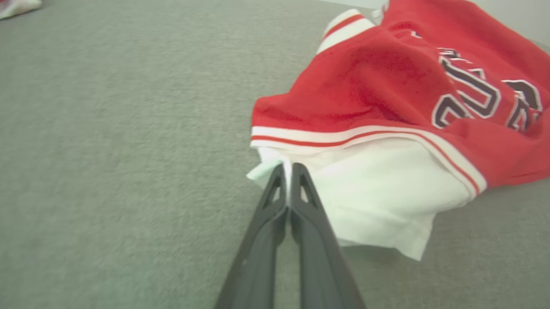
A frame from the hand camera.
Nearer to camera: point (424,8), or the garment seen at (405,83)? Use a full sentence.

The nearer to the camera, of point (424,8) and the garment seen at (405,83), is the garment seen at (405,83).

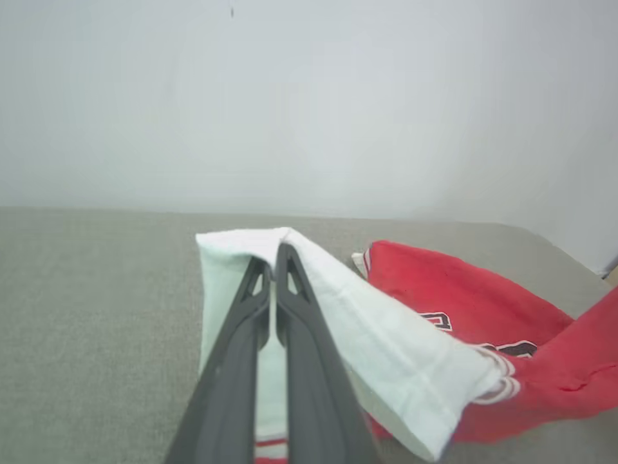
Nearer to camera: point (533,329), or point (107,38)? Use a full sentence.

The nearer to the camera, of point (533,329) and point (107,38), is point (533,329).

